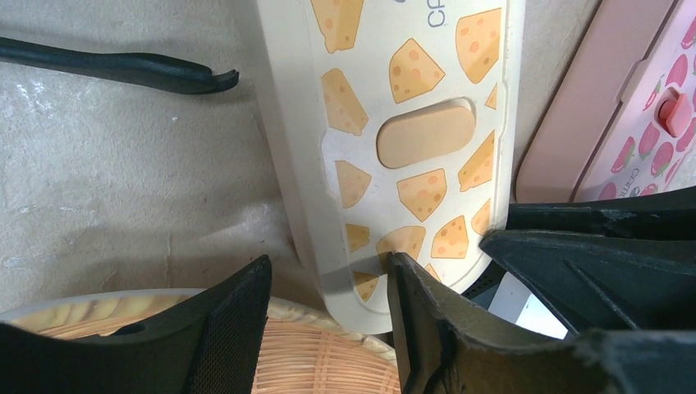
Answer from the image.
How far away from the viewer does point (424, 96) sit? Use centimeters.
It's 12.7 cm away.

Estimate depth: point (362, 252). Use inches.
Close to 5.7 in.

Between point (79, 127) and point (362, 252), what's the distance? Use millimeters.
~115 mm

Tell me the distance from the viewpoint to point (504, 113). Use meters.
I'd estimate 0.147 m.

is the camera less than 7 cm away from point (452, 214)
No

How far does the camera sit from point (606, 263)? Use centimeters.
About 14.5 cm.

